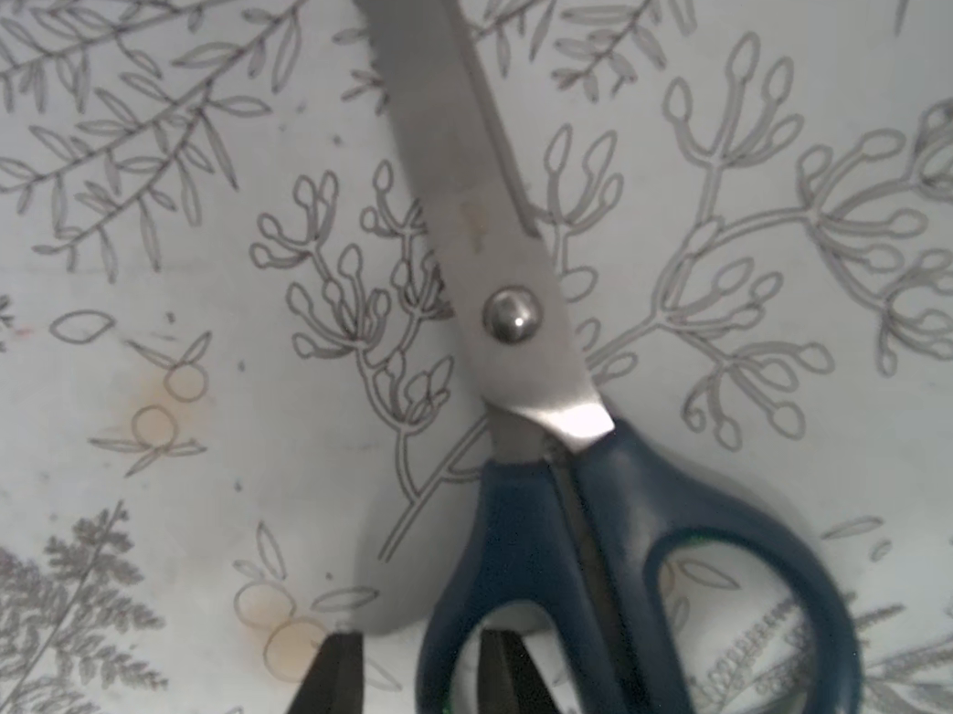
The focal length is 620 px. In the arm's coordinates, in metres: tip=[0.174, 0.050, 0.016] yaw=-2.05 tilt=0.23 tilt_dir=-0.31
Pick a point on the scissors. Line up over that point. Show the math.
Scissors: pixel (643, 507)
Where the gripper would land: (423, 658)
Offset right in the image ≈ 0.031 m
Offset up in the image ≈ 0.026 m
Image right, in the arm's axes = (cos(yaw), sin(yaw)) = (cos(-2.05), sin(-2.05)) = (-0.461, -0.887)
Image up, in the arm's axes = (-sin(yaw), cos(yaw)) = (0.887, -0.461)
Move = offset right × image right + offset up × image up = 0.031 × (-0.461, -0.887) + 0.026 × (0.887, -0.461) = (0.009, -0.039) m
Target = tip + move = (0.174, 0.050) + (0.009, -0.039) = (0.183, 0.011) m
Distance to move = √(0.009² + (-0.039)²) = 0.040 m
Lined up to begin with (within 0.02 m)? 0.040 ≥ 0.02, so no
